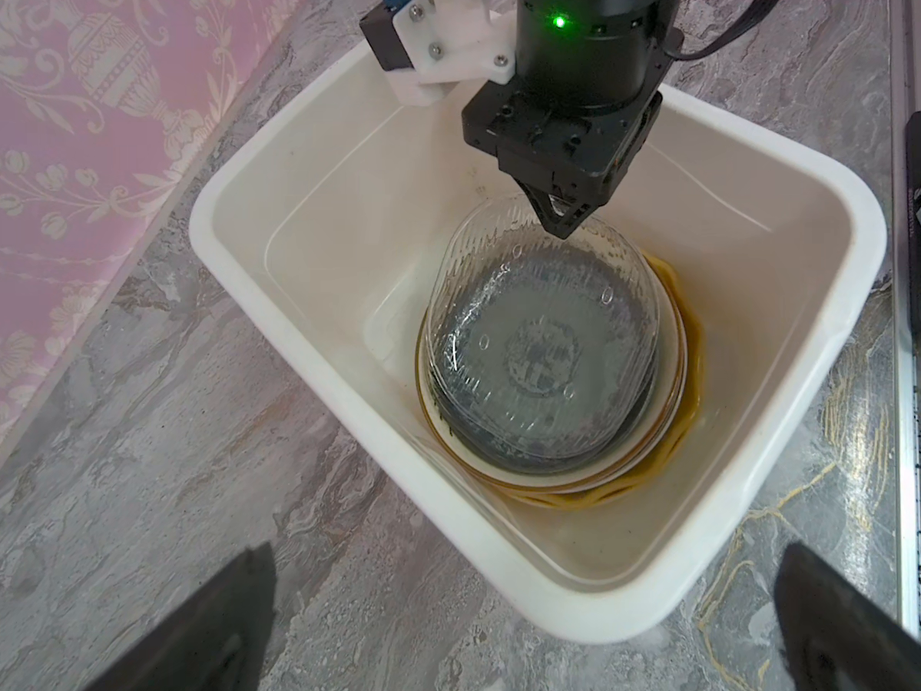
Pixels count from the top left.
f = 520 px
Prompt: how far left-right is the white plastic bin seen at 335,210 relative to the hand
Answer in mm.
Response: Left 141 mm.

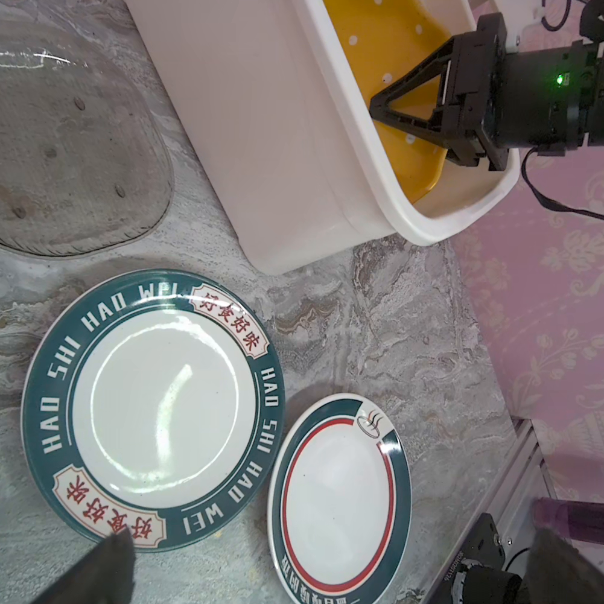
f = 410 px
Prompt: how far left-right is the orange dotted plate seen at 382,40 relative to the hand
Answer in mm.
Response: Right 43 mm.

